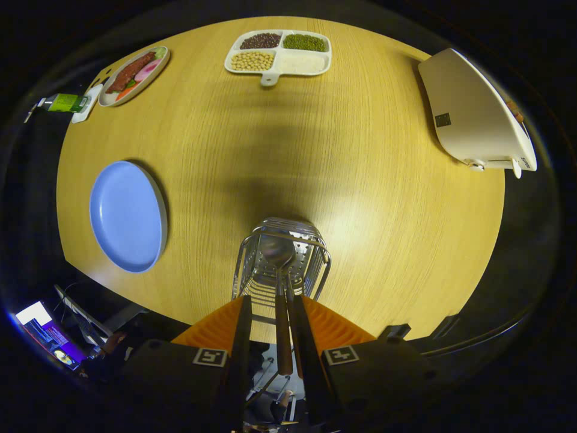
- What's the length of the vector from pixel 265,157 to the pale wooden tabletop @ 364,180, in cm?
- about 12.1 centimeters
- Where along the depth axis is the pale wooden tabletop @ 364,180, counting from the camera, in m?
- about 0.217 meters
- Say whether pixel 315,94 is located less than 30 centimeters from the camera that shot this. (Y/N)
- Y
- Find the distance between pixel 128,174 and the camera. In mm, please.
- about 229 millimeters
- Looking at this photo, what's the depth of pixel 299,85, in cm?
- about 20.3 centimeters
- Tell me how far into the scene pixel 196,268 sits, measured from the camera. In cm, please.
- about 26.1 centimeters
